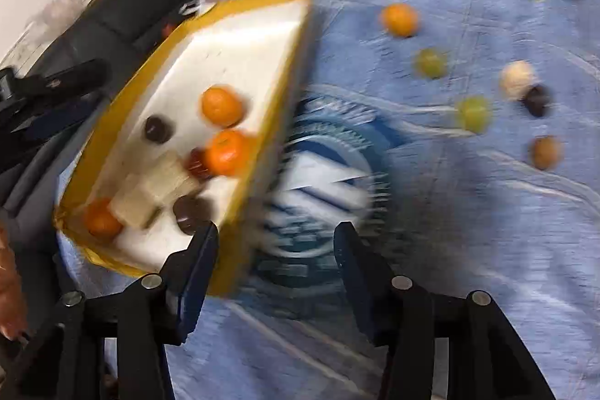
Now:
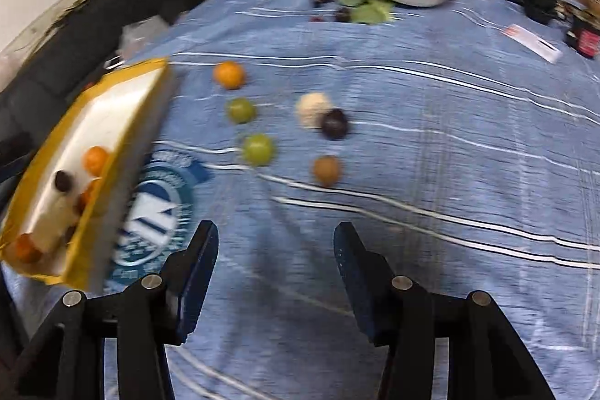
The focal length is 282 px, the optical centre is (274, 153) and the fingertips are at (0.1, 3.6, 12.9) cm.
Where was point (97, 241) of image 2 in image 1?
[246, 218]
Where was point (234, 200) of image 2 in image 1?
[451, 174]
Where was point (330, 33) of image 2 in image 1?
out of view
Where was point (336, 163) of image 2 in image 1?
[559, 145]
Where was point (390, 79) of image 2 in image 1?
[566, 63]
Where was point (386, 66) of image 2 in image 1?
[558, 47]
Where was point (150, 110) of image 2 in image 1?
[302, 46]
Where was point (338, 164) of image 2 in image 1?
[560, 147]
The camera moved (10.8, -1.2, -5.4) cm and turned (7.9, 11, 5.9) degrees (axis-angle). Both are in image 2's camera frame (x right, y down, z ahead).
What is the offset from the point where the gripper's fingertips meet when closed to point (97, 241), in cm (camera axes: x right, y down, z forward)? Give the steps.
Same point in image 1: (246, 218)
Lens distortion: too large to triangulate
Estimated depth ≈ 18.9 cm
Right of the camera ≈ -14.5 cm
Down from the camera ≈ 7.1 cm
Offset = (right, down, depth) - fingertips = (-14.5, 7.1, 18.9) - (0.1, 3.6, 12.9) = (-14.6, 3.5, 6.0) cm
If I closed now, would that point be between the fingertips? no
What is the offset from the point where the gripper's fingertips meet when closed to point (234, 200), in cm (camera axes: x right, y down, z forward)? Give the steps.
Same point in image 1: (451, 174)
Lens distortion: too large to triangulate
Estimated depth ≈ 21.1 cm
Right of the camera = (x - centre x) × depth / focal length = (234 - 274) × 21.1 / 282 = -3.0 cm
Down from the camera = (y - centre y) × depth / focal length = (200 - 153) × 21.1 / 282 = 3.5 cm
Offset = (right, down, depth) - fingertips = (-3.0, 3.5, 21.1) - (0.1, 3.6, 12.9) = (-3.1, -0.1, 8.2) cm
If I closed now, would that point be between the fingertips? no
